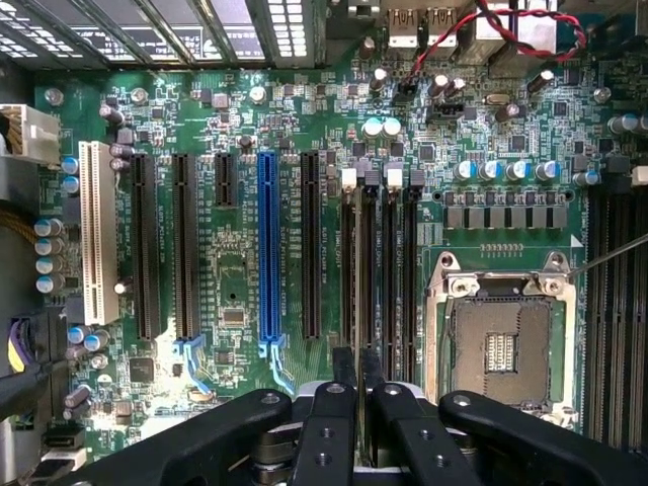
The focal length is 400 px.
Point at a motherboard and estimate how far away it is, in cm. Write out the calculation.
Position in the image: (279, 218)
Endpoints: (60, 264), (586, 233)
Apparent span = √((586 − 60)² + (264 − 233)²) = 527 px
Real span ≈ 26.3 cm
Distance = focal length × real span / apparent span = 400 × 26.3 / 527 = 20.0 cm
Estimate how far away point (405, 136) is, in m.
0.195
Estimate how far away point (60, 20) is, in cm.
15.0
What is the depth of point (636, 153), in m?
0.198
